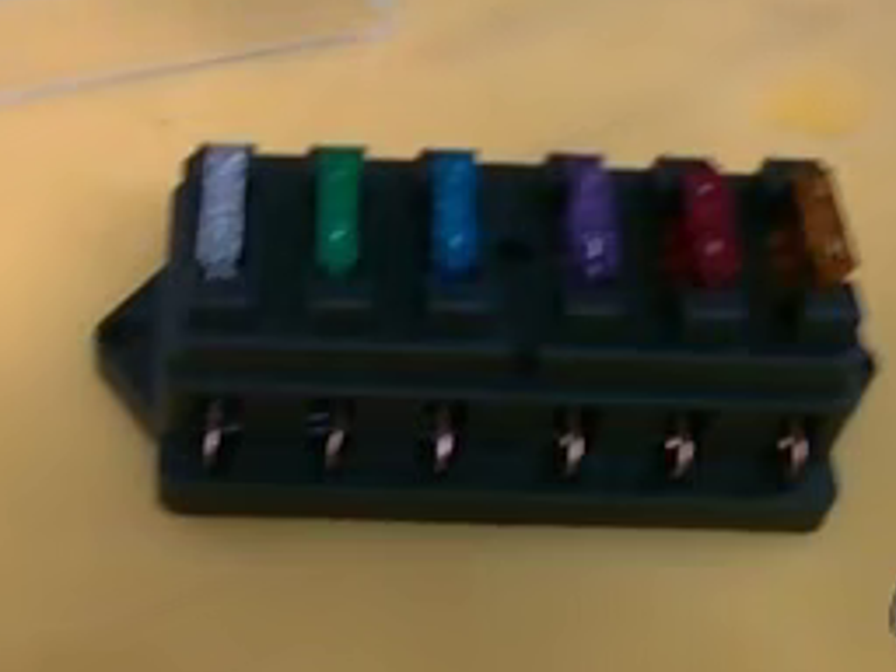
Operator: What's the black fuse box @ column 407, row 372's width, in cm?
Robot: A grasp on the black fuse box @ column 407, row 372 requires a jaw opening of about 5 centimetres.
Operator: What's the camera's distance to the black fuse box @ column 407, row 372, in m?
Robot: The z-distance from the camera to the black fuse box @ column 407, row 372 is 0.19 metres.
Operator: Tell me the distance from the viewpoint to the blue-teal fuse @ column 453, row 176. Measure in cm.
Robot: The blue-teal fuse @ column 453, row 176 sits 19 centimetres from the camera.
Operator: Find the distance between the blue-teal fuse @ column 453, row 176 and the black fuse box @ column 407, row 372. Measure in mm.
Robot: Going straight from the blue-teal fuse @ column 453, row 176 to the black fuse box @ column 407, row 372 covers 30 millimetres.
